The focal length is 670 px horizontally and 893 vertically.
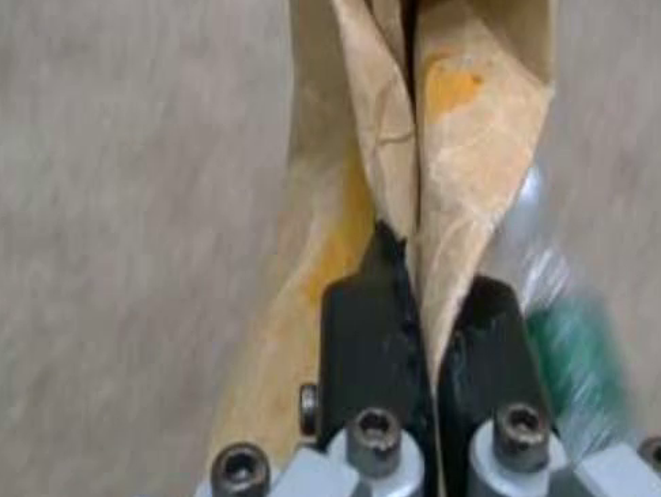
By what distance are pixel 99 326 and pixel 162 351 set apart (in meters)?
0.030

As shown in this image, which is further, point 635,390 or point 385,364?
point 635,390

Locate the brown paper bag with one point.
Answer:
(411,76)

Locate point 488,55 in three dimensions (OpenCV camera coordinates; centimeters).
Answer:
(3.3, -3.0, 13.8)

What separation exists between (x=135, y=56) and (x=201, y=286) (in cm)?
13.0

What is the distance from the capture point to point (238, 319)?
34.3 cm

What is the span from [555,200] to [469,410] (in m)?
0.411

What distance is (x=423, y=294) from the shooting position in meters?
0.117

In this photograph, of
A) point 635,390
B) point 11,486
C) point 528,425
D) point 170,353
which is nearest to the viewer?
point 528,425

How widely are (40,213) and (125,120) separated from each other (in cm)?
6.9

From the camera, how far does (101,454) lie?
28.7cm

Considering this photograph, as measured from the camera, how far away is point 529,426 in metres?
0.095

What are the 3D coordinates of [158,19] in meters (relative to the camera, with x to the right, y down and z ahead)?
(-0.110, -0.110, 0.428)

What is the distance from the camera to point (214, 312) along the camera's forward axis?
340mm

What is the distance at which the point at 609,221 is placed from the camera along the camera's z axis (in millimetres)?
494

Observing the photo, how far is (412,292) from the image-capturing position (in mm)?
120

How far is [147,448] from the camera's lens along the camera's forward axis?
0.967 ft

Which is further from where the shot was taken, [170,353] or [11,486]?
[170,353]
